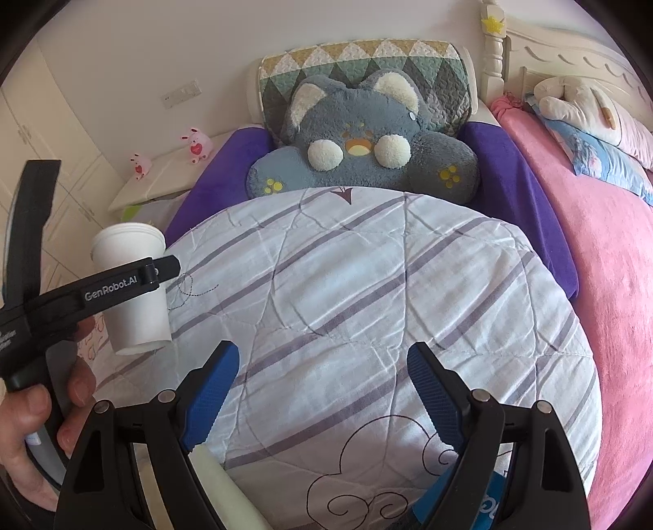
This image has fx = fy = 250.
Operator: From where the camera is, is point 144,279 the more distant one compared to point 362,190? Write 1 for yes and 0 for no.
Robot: 0
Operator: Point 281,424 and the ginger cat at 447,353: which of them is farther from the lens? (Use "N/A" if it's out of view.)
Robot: N/A
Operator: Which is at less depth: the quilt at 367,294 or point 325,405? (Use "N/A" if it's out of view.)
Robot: It's point 325,405.
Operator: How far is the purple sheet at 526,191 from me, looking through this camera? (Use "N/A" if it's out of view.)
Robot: It's about 36.4 centimeters away.
